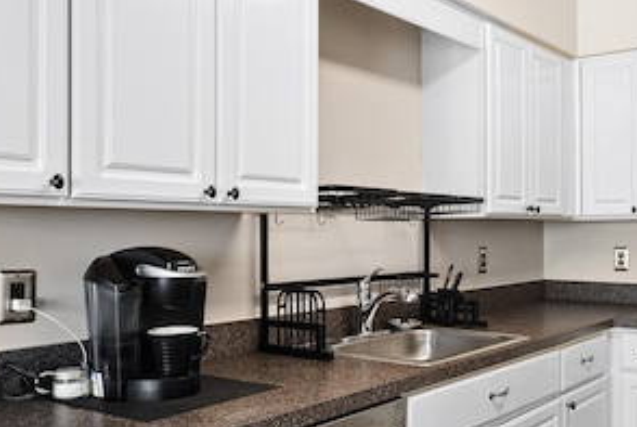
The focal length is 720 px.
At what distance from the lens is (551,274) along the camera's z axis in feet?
12.4

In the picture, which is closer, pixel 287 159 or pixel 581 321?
pixel 287 159

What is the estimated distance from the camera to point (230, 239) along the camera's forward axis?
229cm

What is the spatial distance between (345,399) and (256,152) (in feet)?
2.31

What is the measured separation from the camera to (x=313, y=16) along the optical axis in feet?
7.00

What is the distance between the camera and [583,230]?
3658 millimetres

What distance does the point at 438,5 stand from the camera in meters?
2.64

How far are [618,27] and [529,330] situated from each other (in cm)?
164

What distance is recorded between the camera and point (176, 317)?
1830 millimetres

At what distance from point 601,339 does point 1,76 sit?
2294 mm

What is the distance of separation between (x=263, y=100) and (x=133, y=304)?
63 cm

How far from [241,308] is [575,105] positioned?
6.62 feet

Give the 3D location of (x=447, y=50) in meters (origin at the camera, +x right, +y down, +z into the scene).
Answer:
(0.53, -0.66, 2.92)

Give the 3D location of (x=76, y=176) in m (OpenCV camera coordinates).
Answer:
(-0.49, -0.07, 1.65)

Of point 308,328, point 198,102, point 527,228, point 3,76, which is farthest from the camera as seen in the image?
point 527,228

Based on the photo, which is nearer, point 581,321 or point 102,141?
point 102,141

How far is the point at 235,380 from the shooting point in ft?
6.20

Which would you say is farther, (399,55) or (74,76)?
(399,55)

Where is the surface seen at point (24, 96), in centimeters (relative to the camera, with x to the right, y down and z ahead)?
(-56, -23, 159)

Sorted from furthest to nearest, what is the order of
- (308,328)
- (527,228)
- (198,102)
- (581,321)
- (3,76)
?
(527,228) > (581,321) > (308,328) > (198,102) > (3,76)

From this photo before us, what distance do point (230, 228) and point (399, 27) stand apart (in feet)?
3.82

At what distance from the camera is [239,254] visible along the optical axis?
231 cm

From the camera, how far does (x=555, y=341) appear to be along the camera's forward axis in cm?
248
